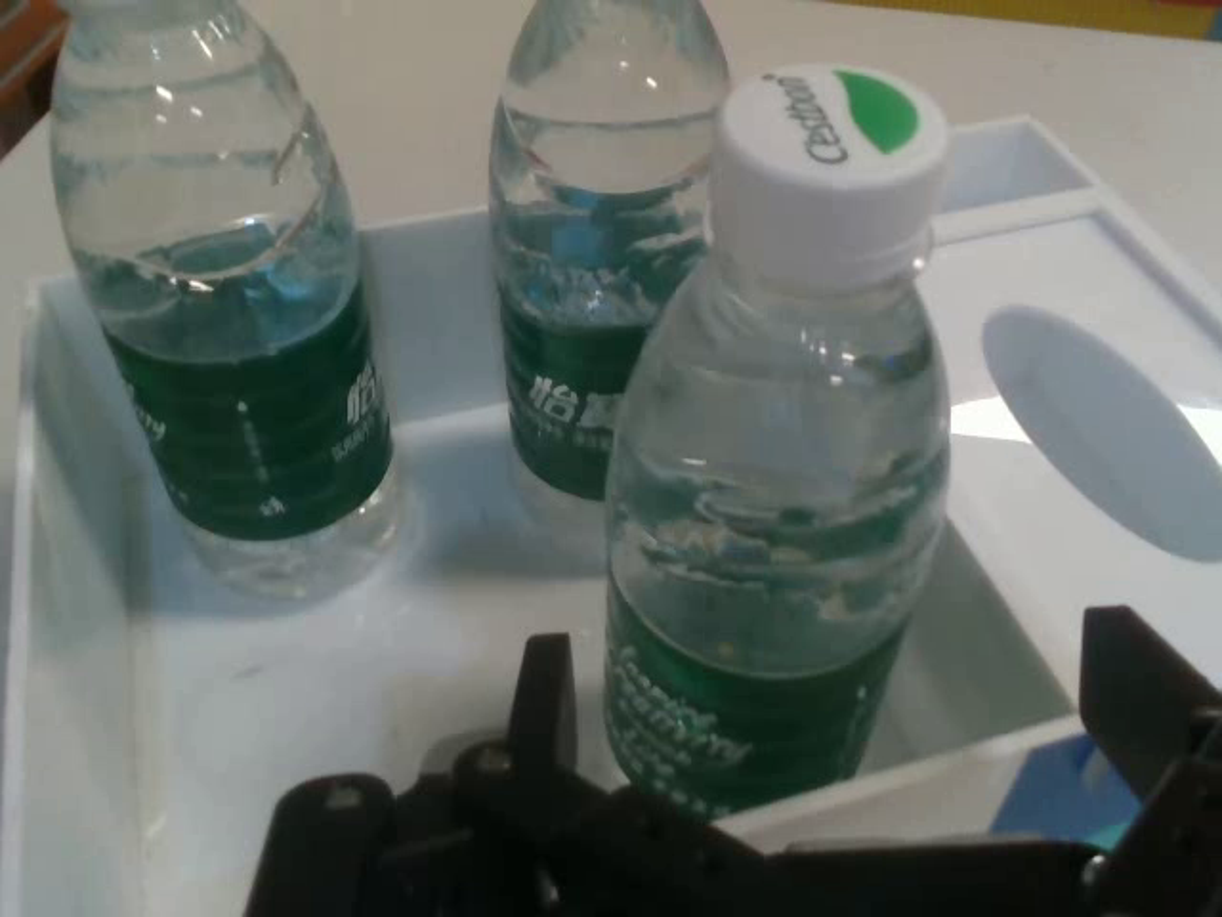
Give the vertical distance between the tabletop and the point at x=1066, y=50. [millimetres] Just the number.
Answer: 0
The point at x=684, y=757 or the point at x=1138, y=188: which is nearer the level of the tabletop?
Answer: point at x=1138, y=188
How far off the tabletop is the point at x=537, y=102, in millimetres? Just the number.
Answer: 146
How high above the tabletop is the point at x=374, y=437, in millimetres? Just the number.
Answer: 55
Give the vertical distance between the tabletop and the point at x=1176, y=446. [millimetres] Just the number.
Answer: 70
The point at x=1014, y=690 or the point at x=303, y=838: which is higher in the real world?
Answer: point at x=303, y=838
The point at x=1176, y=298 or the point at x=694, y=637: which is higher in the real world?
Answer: point at x=694, y=637
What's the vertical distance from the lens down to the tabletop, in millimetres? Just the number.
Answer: 271
